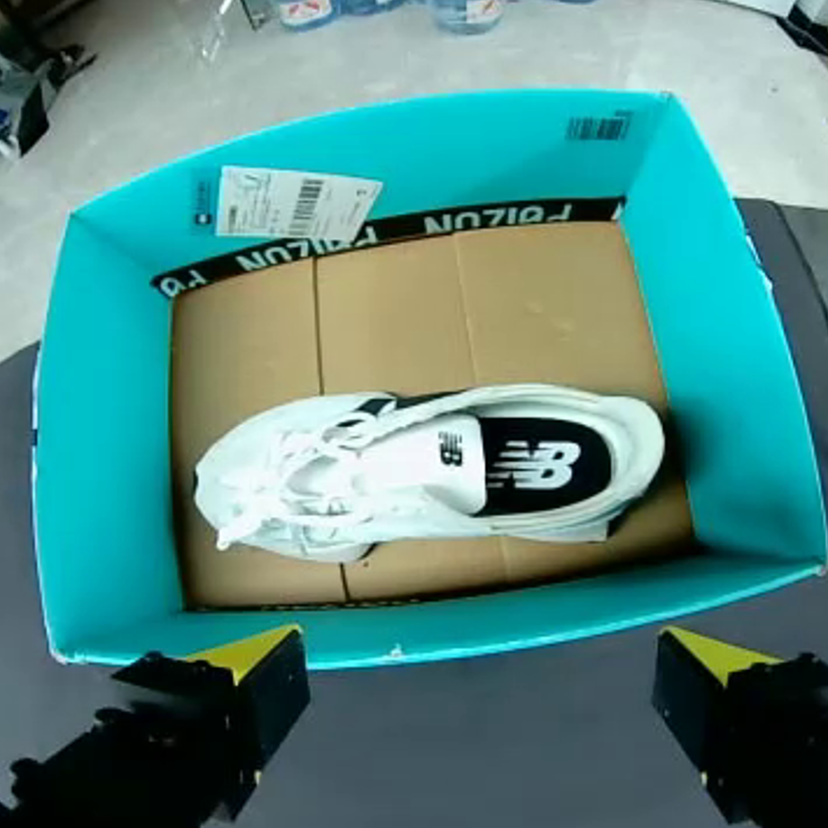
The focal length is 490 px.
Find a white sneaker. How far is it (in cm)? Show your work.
Location: (320, 476)
Endpoints: (423, 397), (434, 537)
Apparent size = √((434 − 423)² + (537 − 397)²) = 140 px
True size ≈ 7.3 cm
Depth = focal length × true size / apparent size = 490 × 7.3 / 140 = 25.6 cm
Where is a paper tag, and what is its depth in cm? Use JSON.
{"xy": [264, 204], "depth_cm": 27.7}
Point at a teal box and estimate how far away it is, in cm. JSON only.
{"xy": [145, 246], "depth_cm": 27.8}
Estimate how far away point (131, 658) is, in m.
0.180
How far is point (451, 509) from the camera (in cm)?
24.7
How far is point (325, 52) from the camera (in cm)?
137.9
